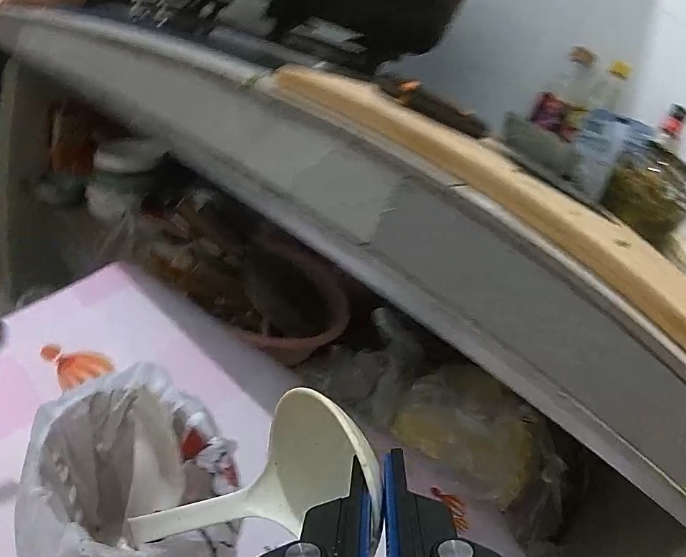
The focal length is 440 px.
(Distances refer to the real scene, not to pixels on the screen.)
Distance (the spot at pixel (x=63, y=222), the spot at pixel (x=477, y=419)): 84.0 centimeters
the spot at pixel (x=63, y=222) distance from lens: 77.4 centimeters
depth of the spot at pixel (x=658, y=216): 45.2 centimeters
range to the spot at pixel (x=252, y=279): 64.8 centimeters
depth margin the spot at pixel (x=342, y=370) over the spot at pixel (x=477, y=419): 15.2 centimeters
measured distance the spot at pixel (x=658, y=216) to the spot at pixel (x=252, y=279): 56.9 centimeters
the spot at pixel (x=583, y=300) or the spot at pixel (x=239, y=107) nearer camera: the spot at pixel (x=583, y=300)
